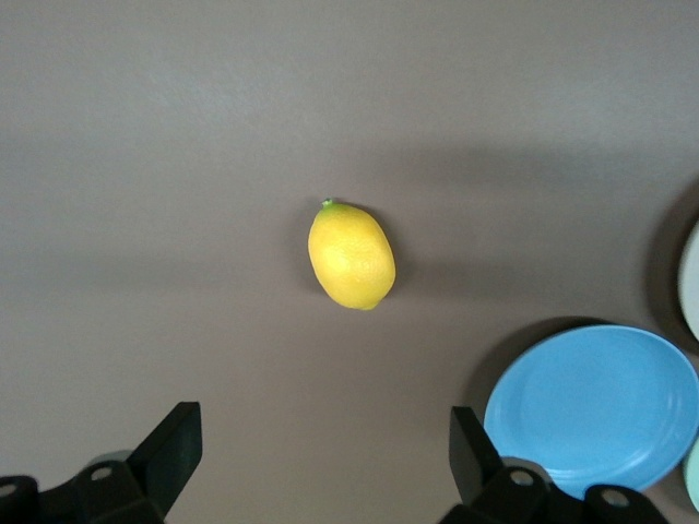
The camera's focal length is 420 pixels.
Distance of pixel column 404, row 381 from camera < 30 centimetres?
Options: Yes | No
No
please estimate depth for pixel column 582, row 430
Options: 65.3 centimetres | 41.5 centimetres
41.5 centimetres
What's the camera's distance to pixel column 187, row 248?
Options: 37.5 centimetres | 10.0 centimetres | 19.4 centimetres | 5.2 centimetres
37.5 centimetres
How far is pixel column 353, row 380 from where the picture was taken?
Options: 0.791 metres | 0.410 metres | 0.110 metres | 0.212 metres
0.410 metres
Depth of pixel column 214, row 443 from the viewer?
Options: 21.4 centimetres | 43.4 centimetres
43.4 centimetres
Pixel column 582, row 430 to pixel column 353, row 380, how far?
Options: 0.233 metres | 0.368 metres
0.233 metres
